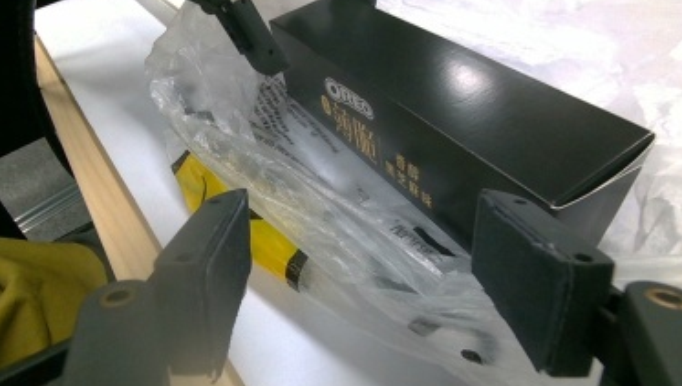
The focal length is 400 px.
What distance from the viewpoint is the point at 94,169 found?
0.28 metres

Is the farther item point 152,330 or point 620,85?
point 620,85

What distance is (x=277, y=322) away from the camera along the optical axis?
17.2 cm

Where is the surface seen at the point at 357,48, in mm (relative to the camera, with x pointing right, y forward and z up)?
(8, 190, 69)

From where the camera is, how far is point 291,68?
0.757 ft

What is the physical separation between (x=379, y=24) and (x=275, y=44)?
5.6cm

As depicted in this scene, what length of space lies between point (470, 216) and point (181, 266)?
4.32 inches

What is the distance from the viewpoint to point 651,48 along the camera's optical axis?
0.25 meters

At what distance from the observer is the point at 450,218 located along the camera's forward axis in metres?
0.16

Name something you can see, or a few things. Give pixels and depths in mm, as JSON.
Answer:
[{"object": "box", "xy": [461, 110], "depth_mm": 149}]

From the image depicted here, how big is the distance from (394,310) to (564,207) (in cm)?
6.4

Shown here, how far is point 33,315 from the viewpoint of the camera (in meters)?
0.24

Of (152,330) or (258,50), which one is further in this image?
(258,50)

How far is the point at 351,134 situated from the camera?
20.3 cm

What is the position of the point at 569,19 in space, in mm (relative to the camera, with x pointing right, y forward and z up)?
(163, 288, 125)

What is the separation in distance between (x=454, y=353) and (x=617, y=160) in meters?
0.08

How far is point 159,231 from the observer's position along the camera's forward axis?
0.680 feet

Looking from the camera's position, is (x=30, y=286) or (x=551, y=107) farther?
(x=30, y=286)
